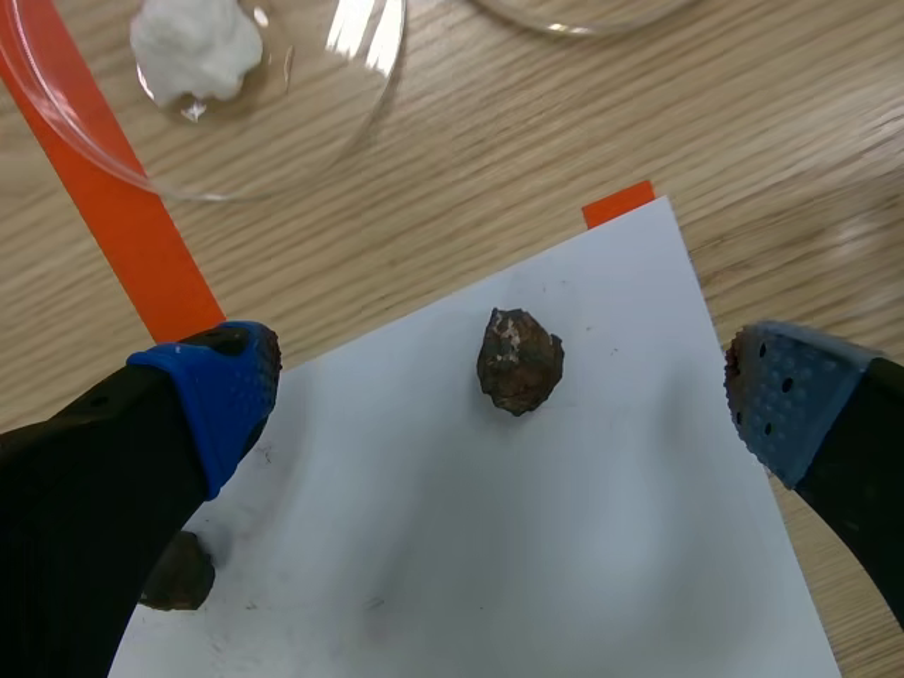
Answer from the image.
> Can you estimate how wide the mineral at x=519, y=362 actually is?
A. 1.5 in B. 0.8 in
B. 0.8 in
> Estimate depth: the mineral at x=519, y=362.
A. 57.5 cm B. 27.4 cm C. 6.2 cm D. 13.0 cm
D. 13.0 cm
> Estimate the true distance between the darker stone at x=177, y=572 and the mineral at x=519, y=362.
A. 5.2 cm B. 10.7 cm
B. 10.7 cm
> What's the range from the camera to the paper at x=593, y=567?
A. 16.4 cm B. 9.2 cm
A. 16.4 cm
